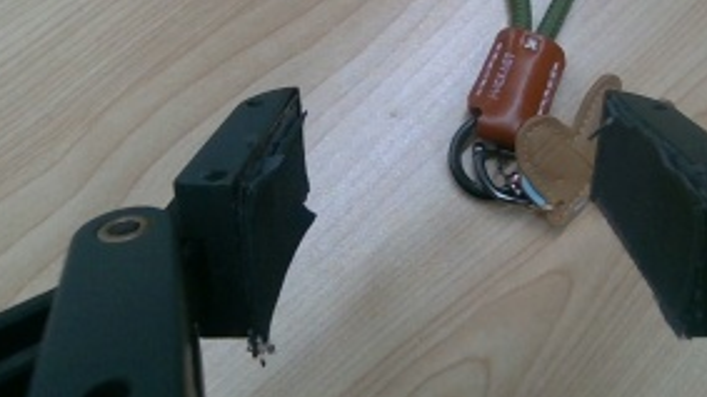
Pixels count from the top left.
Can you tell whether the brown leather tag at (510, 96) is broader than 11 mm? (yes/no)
yes
